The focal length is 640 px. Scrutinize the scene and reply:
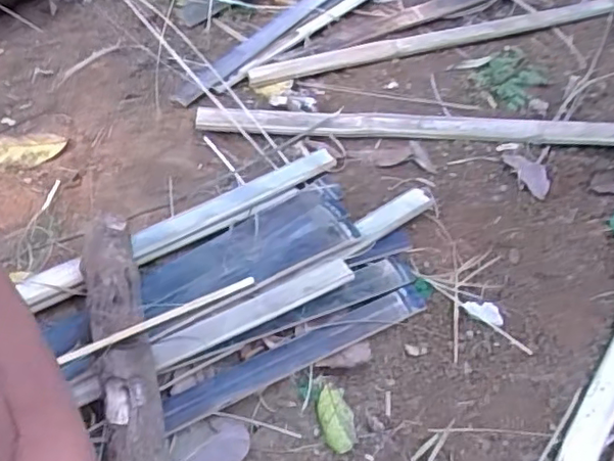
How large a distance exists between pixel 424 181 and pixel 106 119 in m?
0.395

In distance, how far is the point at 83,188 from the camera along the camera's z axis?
2.427 ft

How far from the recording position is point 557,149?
80.4cm

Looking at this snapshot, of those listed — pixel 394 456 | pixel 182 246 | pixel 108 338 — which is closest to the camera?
pixel 108 338

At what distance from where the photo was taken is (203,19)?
919 mm

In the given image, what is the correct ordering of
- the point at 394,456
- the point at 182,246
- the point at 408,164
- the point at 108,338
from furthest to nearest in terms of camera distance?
the point at 408,164, the point at 182,246, the point at 394,456, the point at 108,338

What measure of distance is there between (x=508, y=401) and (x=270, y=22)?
1.966ft

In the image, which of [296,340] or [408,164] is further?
[408,164]

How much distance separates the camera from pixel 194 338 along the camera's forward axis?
604mm

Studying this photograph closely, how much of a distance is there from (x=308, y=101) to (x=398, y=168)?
0.145 metres

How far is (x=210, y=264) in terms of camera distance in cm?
66.8

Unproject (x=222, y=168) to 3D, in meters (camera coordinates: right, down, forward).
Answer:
(-0.101, -0.074, 0.762)

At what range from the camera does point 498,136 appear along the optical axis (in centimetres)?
80.0

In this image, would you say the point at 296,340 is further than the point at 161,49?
No

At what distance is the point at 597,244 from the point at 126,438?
555 mm

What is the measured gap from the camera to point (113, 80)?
824 millimetres

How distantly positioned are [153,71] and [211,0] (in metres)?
0.152

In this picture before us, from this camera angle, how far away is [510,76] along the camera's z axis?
0.871 meters

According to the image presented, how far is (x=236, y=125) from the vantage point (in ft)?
2.533

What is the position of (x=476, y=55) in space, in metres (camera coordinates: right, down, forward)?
(0.236, -0.244, 0.893)

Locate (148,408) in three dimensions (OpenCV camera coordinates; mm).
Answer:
(-124, 139, 503)

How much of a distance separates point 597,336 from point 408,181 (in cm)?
26.1
